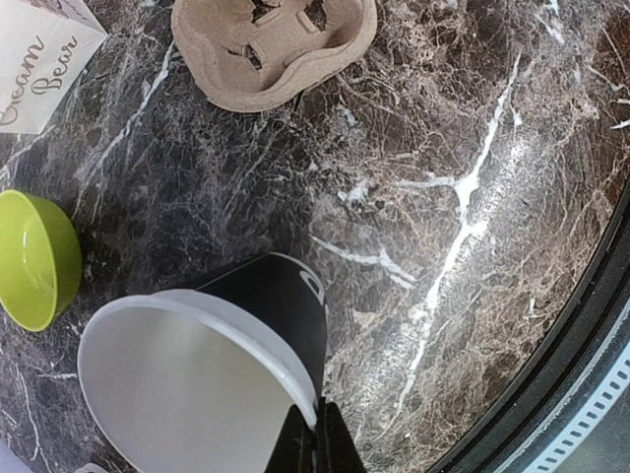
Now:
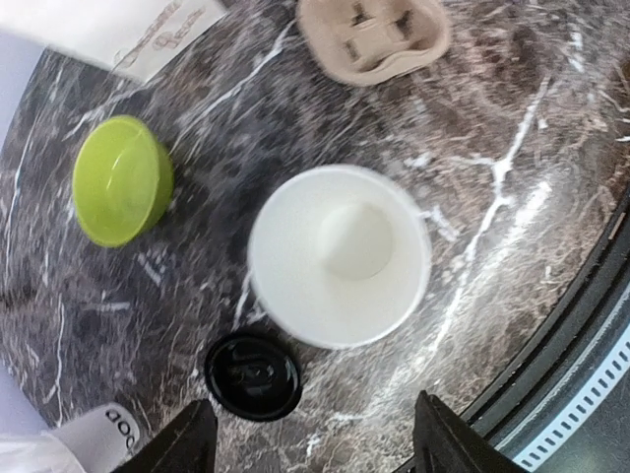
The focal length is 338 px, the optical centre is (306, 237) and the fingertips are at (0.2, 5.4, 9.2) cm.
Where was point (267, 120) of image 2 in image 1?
[164, 164]
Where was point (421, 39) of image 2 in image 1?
[342, 27]
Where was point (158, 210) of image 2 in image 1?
[69, 288]
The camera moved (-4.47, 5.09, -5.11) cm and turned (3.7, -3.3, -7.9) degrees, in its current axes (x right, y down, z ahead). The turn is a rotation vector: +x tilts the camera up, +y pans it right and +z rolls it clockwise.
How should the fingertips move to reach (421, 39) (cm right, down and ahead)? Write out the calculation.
In image 1: (342, 27)
Lens distortion: too large to triangulate
Depth ≈ 22.3 cm
Right of the camera ≈ 9.0 cm
Down from the camera ≈ -15.5 cm
Offset = (right, down, depth) − fingertips = (9.0, -15.5, 22.3) − (0.2, 5.4, 9.2) = (8.8, -20.9, 13.1) cm
Between the fingers? no
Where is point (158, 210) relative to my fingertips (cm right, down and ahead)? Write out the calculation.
In image 1: (69, 288)
Lens distortion: too large to triangulate
Depth ≈ 26.8 cm
Right of the camera ≈ -12.6 cm
Down from the camera ≈ -2.3 cm
Offset = (right, down, depth) − fingertips = (-12.6, -2.3, 26.8) − (0.2, 5.4, 9.2) = (-12.8, -7.7, 17.6) cm
Between the fingers? no
